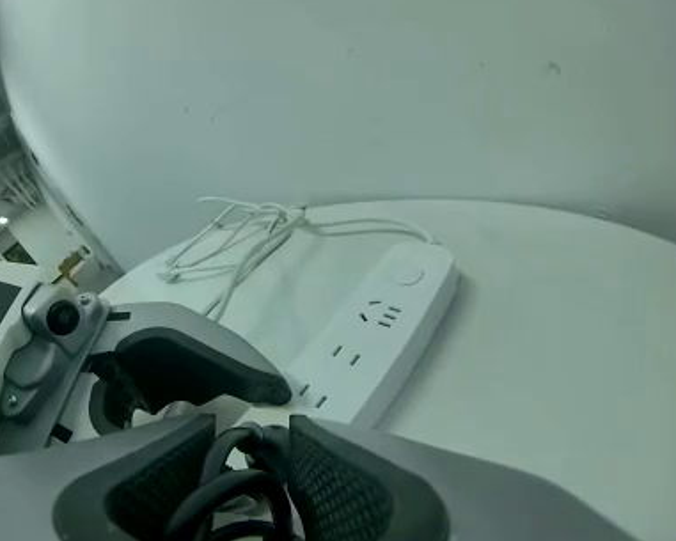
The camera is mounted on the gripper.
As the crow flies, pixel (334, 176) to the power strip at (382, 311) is 24.8 cm.
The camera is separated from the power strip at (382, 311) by 17.5 cm.
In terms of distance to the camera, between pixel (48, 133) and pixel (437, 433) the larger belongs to pixel (48, 133).
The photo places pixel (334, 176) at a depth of 36.7 cm.
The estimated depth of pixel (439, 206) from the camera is 30.6 cm.
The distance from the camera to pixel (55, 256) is 256.7 cm.
